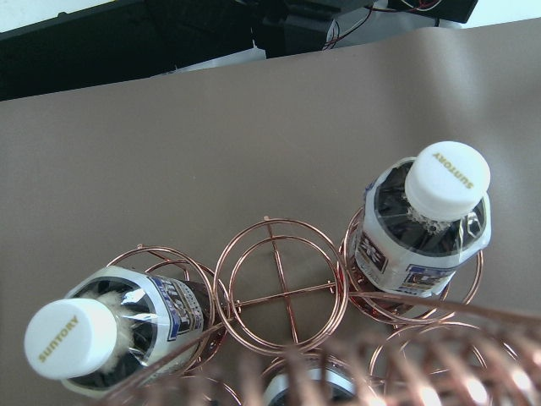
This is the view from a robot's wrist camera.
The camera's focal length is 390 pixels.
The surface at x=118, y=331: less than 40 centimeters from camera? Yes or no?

yes

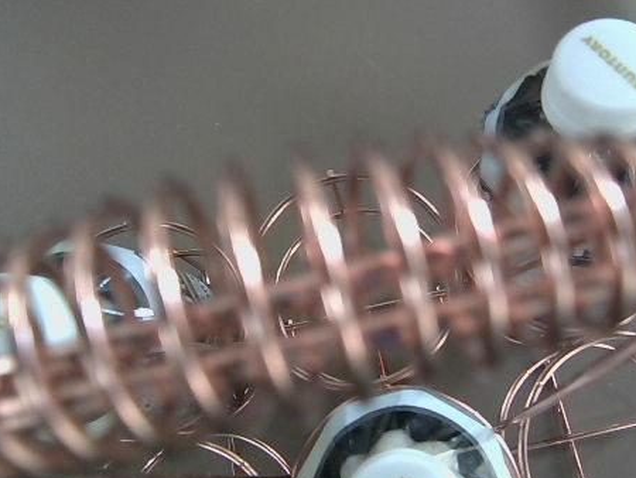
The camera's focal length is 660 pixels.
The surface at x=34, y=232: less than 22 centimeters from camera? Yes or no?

no

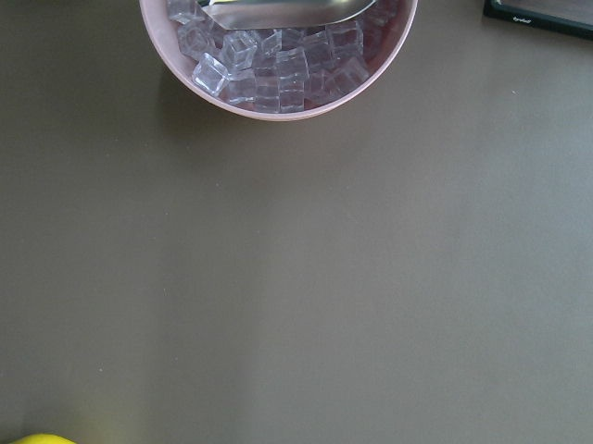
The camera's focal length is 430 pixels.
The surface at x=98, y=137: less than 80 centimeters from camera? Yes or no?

yes

